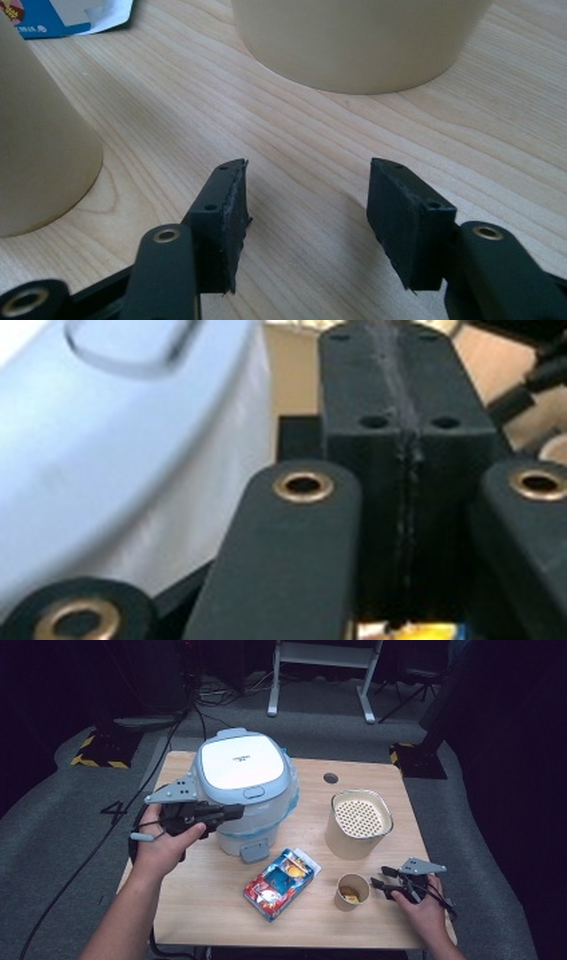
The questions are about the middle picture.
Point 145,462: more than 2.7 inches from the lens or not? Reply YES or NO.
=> YES
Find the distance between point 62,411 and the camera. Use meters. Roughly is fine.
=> 0.12 meters
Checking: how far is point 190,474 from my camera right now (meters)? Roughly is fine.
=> 0.13 meters
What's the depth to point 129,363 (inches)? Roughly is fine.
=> 5 inches
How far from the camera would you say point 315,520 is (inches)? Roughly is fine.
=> 3 inches
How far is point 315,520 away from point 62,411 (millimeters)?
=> 65 millimeters
